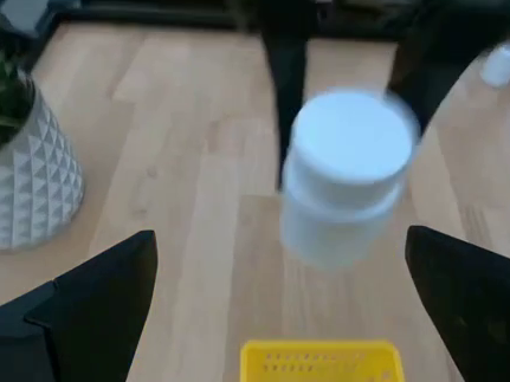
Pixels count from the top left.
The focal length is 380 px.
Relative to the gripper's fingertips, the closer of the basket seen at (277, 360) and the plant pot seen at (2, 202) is the basket.
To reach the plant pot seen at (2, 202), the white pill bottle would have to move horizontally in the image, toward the left.
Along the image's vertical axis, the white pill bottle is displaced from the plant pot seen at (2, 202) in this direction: up.
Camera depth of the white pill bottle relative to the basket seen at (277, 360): closer.
